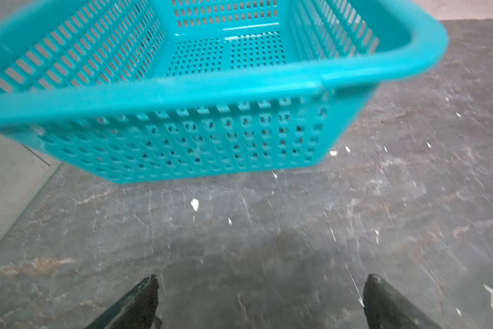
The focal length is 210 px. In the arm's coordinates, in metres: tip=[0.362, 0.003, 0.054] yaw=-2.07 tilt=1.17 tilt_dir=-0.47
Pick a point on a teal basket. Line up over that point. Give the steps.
Teal basket: pixel (189, 83)
Where the gripper would land: (266, 309)
Gap right in the image ≈ -0.024 m
Gap up in the image ≈ 0.057 m
Image right, in the arm's axes = (cos(yaw), sin(yaw)) = (cos(-2.07), sin(-2.07)) = (-0.479, -0.878)
Image up, in the arm's axes = (-sin(yaw), cos(yaw)) = (0.878, -0.479)
Move = gap right × image right + gap up × image up = -0.024 × (-0.479, -0.878) + 0.057 × (0.878, -0.479) = (0.062, -0.006) m
Goal = tip + move = (0.362, 0.003) + (0.062, -0.006) = (0.424, -0.003) m
Distance to move = √(0.062² + (-0.006)²) = 0.062 m
Already lined up (within 0.02 m)? 0.062 ≥ 0.02, so no
